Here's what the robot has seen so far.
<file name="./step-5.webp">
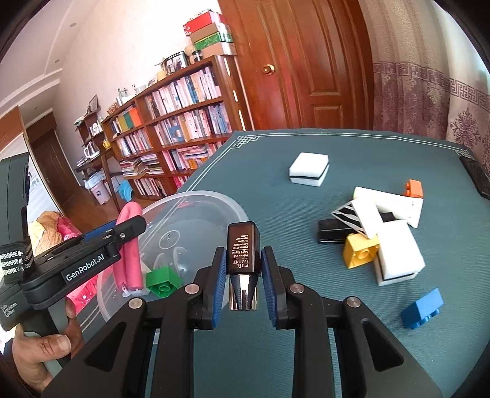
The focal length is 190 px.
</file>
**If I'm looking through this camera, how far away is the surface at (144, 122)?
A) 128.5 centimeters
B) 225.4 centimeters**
A

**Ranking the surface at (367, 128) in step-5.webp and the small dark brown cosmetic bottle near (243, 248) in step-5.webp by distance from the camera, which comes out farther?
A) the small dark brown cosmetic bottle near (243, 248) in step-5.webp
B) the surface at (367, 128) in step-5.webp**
B

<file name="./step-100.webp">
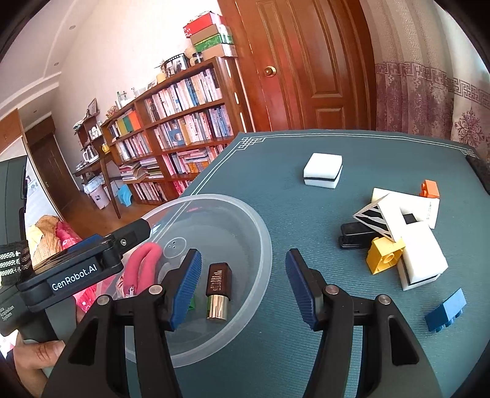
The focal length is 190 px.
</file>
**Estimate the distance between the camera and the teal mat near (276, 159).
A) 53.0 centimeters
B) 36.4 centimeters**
B

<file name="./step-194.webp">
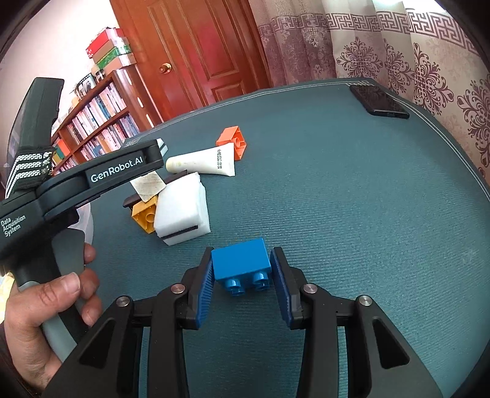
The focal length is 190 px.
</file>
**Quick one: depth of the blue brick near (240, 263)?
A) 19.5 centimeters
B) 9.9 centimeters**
B

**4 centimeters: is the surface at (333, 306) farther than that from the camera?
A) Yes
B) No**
A

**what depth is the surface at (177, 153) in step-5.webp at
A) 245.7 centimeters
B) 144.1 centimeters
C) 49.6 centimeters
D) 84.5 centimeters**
B

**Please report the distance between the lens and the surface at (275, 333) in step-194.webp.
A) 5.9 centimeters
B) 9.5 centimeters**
B

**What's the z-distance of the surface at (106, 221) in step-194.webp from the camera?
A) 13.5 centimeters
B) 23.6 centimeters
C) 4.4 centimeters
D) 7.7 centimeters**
B

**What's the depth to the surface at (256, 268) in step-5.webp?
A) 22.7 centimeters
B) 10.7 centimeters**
B

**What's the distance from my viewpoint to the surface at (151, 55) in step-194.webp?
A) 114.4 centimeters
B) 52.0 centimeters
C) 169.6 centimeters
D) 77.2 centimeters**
D

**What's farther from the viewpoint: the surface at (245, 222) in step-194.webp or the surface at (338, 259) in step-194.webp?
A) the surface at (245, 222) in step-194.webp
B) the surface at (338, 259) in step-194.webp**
A

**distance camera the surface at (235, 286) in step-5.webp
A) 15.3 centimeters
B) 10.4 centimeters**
B

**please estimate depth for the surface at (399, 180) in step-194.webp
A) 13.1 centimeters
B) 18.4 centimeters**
A

